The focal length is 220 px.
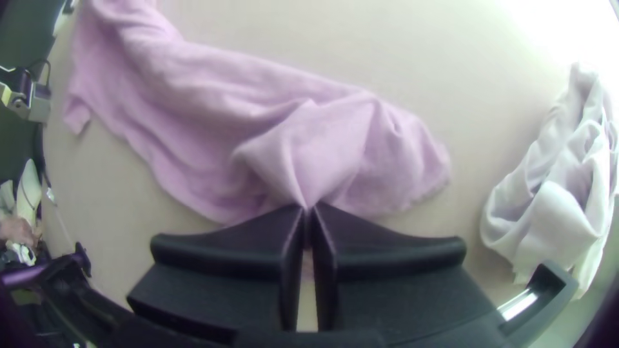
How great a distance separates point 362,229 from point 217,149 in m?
0.12

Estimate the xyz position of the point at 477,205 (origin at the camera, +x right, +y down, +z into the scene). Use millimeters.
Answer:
(141, 49, 143)

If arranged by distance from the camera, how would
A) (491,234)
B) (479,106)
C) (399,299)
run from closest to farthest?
(399,299) < (491,234) < (479,106)

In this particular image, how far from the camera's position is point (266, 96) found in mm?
146

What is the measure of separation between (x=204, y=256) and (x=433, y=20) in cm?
22.7

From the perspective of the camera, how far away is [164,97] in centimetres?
14.9

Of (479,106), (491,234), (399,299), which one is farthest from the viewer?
(479,106)

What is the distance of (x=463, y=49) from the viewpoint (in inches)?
5.98

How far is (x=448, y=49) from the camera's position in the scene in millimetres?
153

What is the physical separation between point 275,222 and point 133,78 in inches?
7.78

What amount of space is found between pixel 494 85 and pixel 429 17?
0.09m

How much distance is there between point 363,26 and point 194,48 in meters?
0.14

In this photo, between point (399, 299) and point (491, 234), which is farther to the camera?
point (491, 234)

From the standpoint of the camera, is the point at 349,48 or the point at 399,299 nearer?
the point at 399,299

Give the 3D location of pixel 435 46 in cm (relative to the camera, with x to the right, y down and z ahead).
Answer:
(10.8, -8.7, 15.4)

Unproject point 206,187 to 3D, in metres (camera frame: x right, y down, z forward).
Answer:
(-0.078, 0.029, 0.151)

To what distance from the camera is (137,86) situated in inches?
6.01

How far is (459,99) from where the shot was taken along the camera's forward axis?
15.0 cm

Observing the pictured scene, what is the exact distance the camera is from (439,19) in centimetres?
15.5

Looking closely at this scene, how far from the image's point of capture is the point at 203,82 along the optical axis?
0.14 metres

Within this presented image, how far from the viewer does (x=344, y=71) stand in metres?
0.16

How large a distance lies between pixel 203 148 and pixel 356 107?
0.11 m
